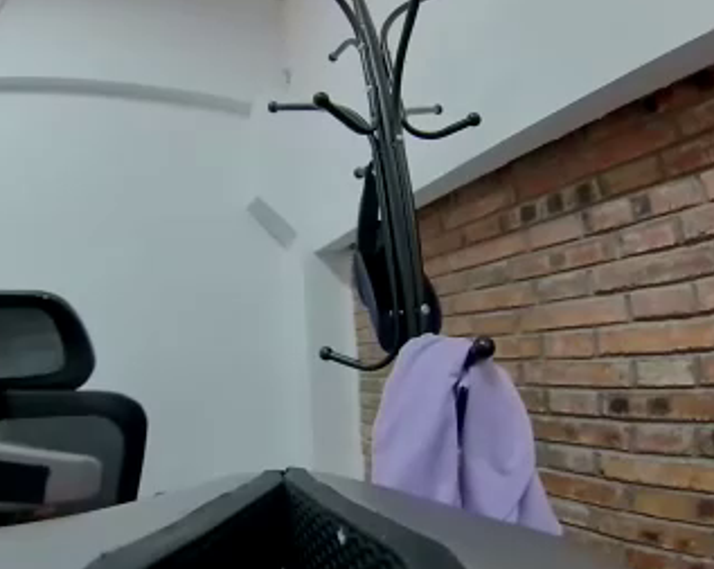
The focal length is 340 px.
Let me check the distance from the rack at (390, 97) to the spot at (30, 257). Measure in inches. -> Looks like 46.5 inches.
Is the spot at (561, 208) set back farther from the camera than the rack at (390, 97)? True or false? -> true
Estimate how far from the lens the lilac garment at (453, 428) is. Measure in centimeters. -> I'd say 31.8 centimeters.
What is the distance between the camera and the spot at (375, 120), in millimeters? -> It's 485 millimeters away.
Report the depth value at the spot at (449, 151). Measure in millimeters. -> Depth: 756 millimeters.
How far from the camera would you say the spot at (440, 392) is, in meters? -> 0.329 meters from the camera.
